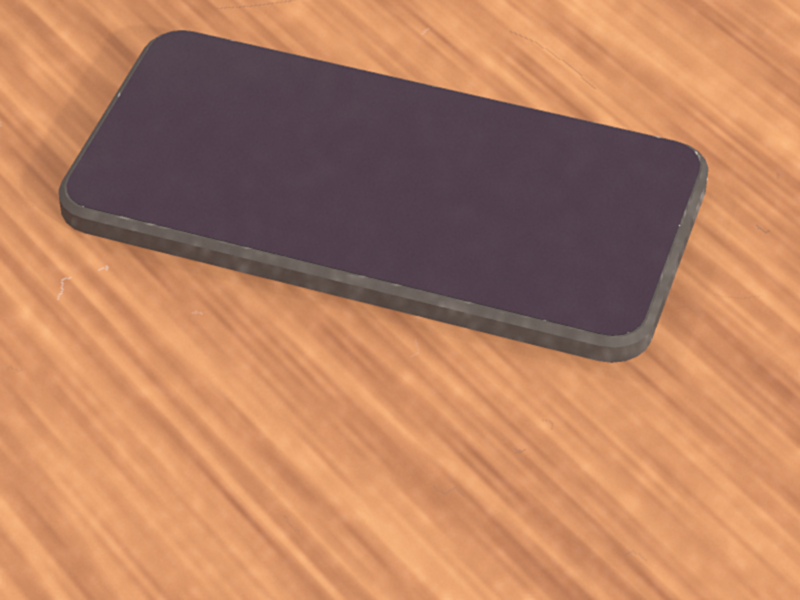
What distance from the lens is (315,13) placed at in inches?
24.66

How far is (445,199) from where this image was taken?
1.868 ft

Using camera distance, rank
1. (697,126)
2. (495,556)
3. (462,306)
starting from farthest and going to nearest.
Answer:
(697,126) > (462,306) > (495,556)

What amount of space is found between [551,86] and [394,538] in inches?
5.65

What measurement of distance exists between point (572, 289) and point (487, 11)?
0.105m

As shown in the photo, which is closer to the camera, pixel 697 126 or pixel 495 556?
pixel 495 556

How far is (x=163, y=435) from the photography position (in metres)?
0.532

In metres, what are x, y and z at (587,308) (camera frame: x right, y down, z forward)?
(0.041, 0.002, 0.546)

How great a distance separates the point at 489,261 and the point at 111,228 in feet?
0.284

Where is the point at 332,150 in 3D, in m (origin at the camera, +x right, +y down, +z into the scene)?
(-0.016, -0.035, 0.581)

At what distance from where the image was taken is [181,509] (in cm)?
51.9

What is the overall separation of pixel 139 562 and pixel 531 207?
4.96 inches

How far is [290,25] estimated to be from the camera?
0.623 meters

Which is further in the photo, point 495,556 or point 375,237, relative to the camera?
point 375,237

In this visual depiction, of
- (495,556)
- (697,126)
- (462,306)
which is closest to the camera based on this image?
(495,556)

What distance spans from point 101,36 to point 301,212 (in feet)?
0.288

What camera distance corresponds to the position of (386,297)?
1.814 ft

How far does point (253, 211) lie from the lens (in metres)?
0.567

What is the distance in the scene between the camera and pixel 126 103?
0.592m

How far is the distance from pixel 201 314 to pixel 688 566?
0.125 metres

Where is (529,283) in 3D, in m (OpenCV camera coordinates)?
(0.029, -0.004, 0.551)

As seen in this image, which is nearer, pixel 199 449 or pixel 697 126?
pixel 199 449

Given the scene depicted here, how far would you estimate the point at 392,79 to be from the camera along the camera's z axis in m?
0.597
